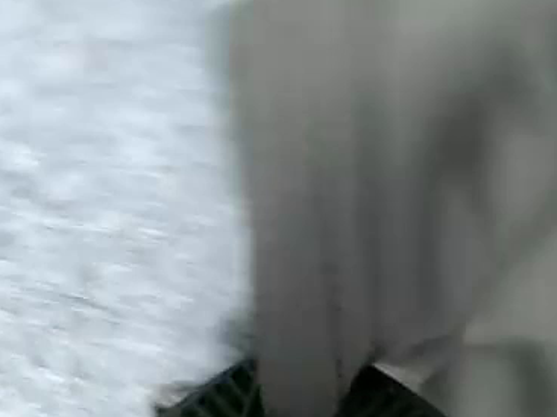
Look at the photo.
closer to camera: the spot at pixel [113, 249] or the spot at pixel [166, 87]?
the spot at pixel [166, 87]

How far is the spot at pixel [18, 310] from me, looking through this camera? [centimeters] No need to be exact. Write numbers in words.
seventeen centimetres

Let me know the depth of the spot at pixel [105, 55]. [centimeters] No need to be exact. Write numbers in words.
fourteen centimetres

